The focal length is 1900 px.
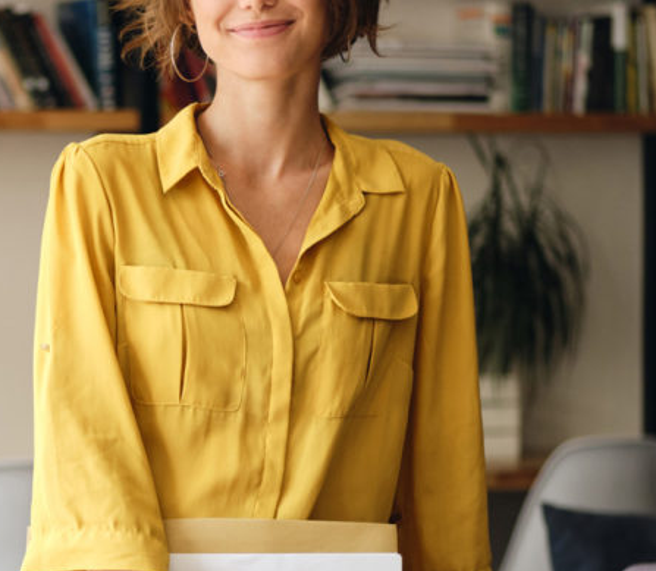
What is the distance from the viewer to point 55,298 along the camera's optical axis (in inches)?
57.0

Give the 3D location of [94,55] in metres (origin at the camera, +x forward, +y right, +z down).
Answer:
(4.31, -0.53, -0.53)

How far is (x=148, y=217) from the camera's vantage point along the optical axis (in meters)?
1.47

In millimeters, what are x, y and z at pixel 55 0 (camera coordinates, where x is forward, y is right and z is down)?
(4470, -647, -676)

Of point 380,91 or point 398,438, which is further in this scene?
point 380,91

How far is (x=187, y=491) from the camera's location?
4.73 ft

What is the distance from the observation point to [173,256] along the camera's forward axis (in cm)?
147

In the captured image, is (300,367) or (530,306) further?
(530,306)

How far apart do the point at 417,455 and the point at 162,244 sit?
0.29m

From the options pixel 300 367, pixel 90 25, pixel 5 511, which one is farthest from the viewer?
pixel 90 25

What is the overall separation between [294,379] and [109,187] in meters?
0.21

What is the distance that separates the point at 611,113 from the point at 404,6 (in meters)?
0.58

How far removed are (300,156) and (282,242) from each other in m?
0.09

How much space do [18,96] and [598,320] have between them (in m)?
1.66

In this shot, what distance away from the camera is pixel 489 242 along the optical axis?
464 cm

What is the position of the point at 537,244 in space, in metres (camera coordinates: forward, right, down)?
(4.66, 0.51, -0.10)

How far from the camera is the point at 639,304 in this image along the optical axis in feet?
16.5

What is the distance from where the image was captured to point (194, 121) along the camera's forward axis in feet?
5.05

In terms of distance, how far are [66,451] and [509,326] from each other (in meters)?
3.24

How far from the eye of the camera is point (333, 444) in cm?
146

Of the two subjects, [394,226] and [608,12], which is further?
[608,12]

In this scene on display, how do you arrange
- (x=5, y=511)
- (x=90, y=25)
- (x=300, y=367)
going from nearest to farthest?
(x=300, y=367) < (x=5, y=511) < (x=90, y=25)

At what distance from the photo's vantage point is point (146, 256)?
4.79 feet
